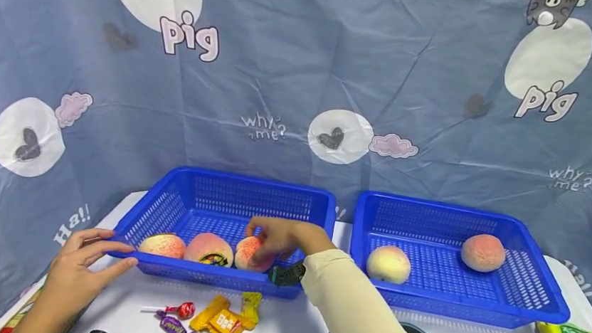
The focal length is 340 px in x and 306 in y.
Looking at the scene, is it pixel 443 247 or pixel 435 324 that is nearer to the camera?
pixel 435 324

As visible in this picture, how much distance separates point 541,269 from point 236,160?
617mm

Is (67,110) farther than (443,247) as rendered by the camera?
No

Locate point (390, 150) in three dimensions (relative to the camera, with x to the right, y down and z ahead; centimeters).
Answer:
(18.4, -3.4, 65.5)

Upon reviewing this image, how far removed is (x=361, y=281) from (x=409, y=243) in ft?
1.212

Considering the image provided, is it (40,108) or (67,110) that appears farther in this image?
(67,110)

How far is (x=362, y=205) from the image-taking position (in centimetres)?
66.8

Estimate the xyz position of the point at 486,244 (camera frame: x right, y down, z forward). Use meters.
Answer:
(0.377, 0.171, 0.639)

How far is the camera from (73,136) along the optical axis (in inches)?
24.39

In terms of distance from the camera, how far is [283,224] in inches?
20.80

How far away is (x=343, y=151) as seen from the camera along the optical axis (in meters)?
0.673

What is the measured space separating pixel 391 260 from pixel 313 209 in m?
0.203

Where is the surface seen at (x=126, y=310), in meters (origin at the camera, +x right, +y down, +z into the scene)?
(-0.267, 0.253, 0.544)

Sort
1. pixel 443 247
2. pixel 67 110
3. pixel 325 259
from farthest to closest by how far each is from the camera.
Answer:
pixel 443 247 > pixel 67 110 > pixel 325 259

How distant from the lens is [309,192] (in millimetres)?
701

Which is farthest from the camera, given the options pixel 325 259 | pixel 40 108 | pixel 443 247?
pixel 443 247

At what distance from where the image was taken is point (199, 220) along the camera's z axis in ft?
2.429

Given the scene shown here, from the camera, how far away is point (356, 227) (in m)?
0.624

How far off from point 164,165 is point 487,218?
0.701 m

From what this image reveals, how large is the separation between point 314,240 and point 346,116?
0.268 m

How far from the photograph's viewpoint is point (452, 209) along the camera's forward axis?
696 mm

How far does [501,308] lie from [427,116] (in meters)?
0.420

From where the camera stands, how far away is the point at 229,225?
28.96 inches
